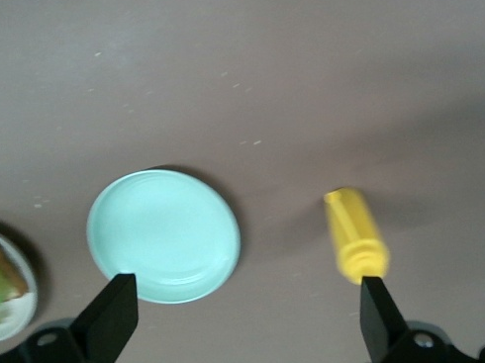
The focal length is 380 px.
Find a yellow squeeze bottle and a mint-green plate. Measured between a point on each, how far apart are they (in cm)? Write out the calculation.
Yellow squeeze bottle: at (362, 254), depth ≈ 36.6 cm
Mint-green plate: at (160, 226), depth ≈ 52.5 cm
Gap in the image plane ≈ 24.2 cm
Depth gap = 52.5 - 36.6 = 15.9 cm
Distance = sqrt(gap in the image plane^2 + depth gap^2) = sqrt(24.2^2 + 15.9^2) = 29.0 cm
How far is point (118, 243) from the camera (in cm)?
52.9
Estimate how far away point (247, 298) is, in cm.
55.9
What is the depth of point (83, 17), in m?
0.458
